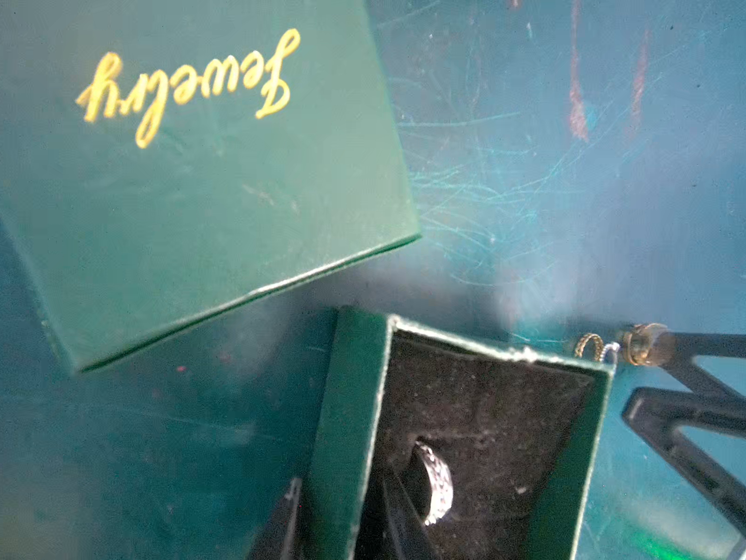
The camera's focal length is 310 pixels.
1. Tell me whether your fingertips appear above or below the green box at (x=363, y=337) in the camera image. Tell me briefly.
The fingertips appear below the green box at (x=363, y=337) in the camera image.
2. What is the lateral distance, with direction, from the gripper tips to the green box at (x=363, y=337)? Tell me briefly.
5 mm right, roughly.
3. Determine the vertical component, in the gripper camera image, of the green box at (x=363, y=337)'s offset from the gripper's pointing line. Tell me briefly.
Nudge it 44 mm up.
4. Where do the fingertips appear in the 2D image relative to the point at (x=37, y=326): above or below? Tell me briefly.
The fingertips appear below the point at (x=37, y=326) in the 2D image.
